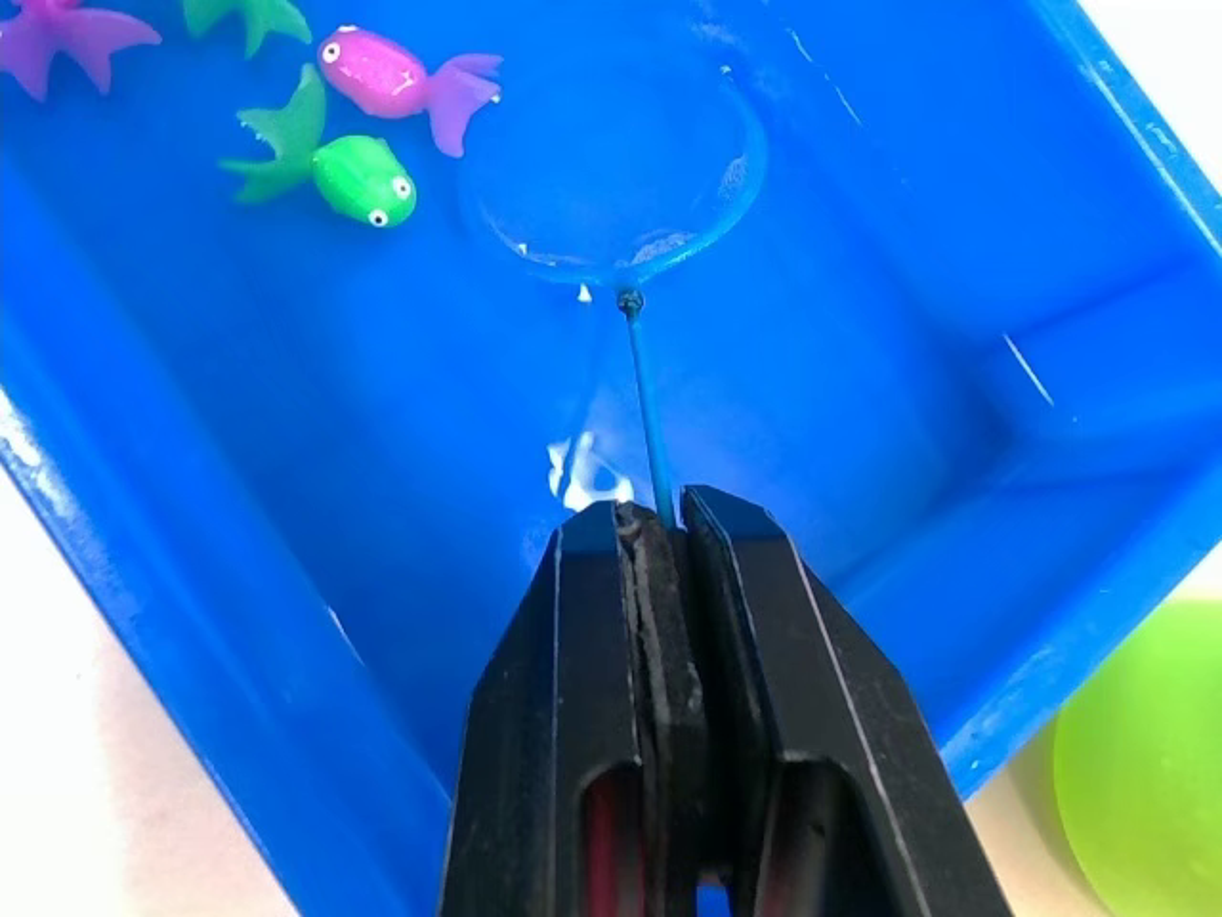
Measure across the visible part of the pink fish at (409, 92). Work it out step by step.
Actual size ≈ 3.4 cm
Opposite edges: (325, 75), (480, 107)
Size in pixels = sqrt((480 - 325)^2 + (107 - 75)^2) = 158 px
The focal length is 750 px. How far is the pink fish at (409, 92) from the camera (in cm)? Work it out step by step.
Depth = focal length * actual size / size in pixels = 750 * 3.4 / 158 = 16.1 cm
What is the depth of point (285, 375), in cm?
15.7
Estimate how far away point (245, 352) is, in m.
0.16
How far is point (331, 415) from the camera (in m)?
0.16
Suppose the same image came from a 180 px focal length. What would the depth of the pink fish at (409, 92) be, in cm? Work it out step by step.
Depth = focal length * actual size / size in pixels = 180 * 3.4 / 158 = 3.9 cm
